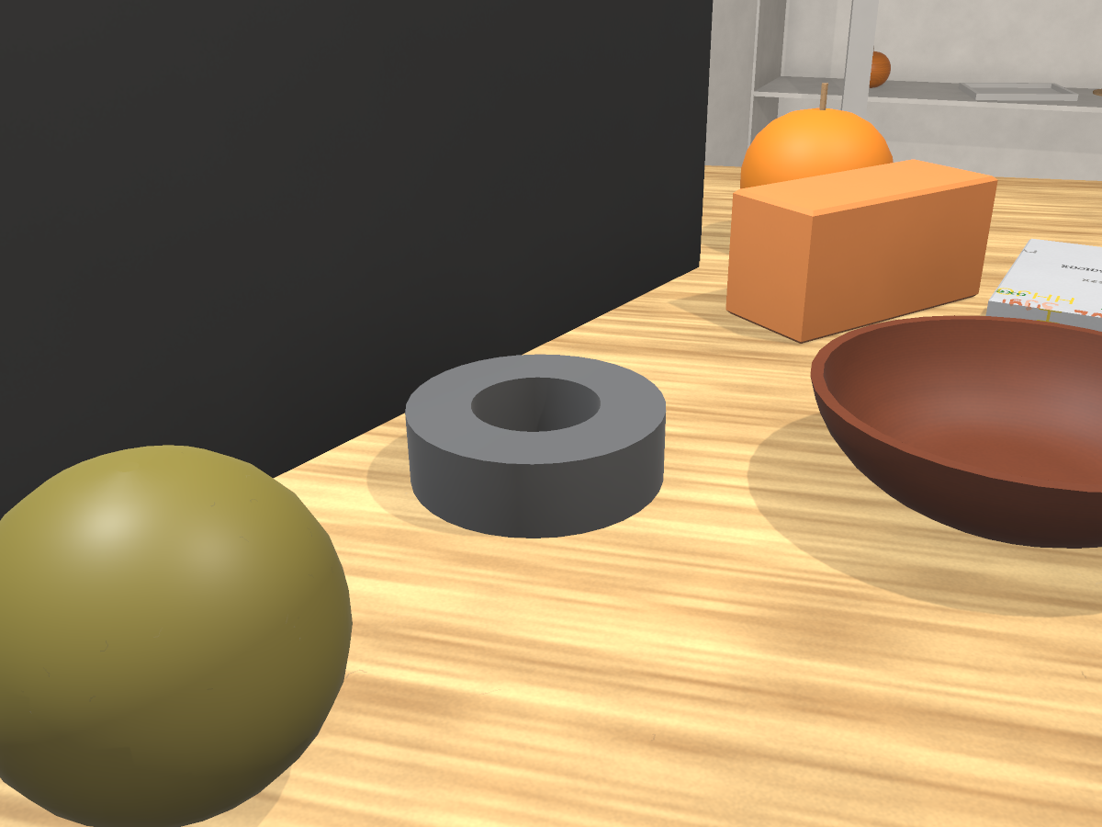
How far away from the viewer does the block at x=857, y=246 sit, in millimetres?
In this image, the depth of the block at x=857, y=246 is roughly 335 millimetres.
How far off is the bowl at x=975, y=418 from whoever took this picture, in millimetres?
Seen from the camera, the bowl at x=975, y=418 lies at a depth of 273 millimetres.
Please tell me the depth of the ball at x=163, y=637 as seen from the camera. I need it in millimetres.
The photo places the ball at x=163, y=637 at a depth of 132 millimetres.
